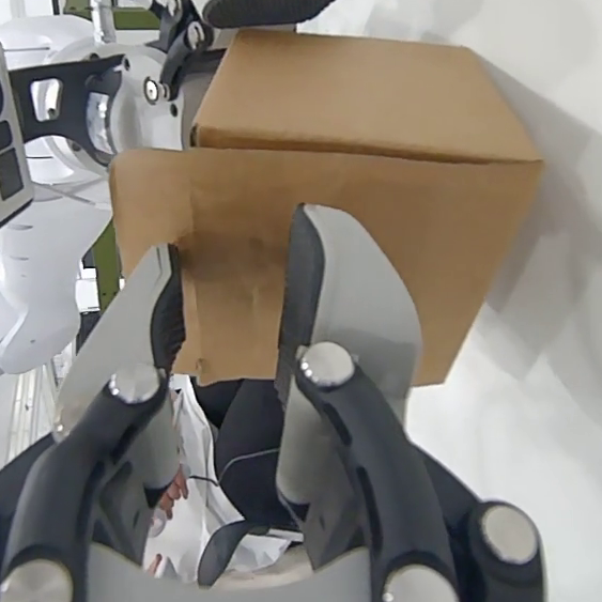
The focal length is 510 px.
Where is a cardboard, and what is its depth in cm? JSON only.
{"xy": [405, 139], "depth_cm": 12.4}
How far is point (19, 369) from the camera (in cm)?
53.3
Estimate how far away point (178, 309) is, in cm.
11.7
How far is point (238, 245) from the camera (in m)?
0.132
